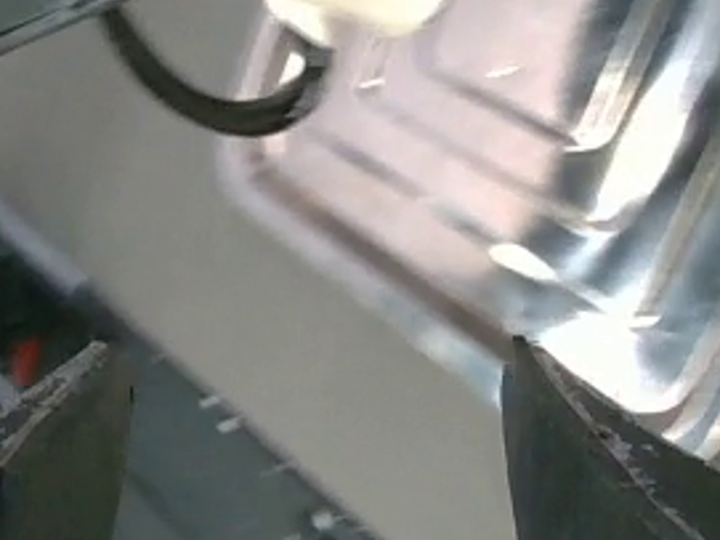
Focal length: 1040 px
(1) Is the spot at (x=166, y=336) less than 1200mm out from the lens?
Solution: Yes
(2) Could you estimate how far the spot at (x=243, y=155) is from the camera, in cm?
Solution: About 45.7cm
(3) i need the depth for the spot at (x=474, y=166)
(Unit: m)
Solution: About 0.378m
